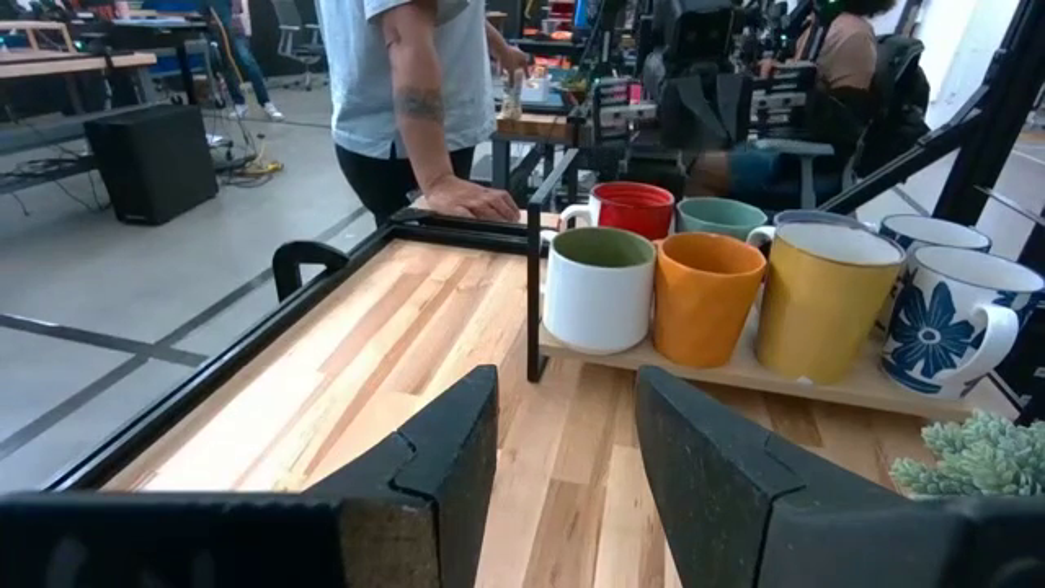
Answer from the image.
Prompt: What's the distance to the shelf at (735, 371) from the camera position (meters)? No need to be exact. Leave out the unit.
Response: 0.47

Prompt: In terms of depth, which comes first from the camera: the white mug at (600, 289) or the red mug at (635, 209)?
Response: white mug

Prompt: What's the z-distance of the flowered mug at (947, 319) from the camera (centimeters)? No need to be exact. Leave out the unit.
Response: 40

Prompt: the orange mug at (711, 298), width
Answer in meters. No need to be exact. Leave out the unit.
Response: 0.08

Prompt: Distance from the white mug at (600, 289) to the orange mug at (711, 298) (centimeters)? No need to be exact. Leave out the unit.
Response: 9

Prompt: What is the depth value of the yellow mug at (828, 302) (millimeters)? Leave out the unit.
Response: 409

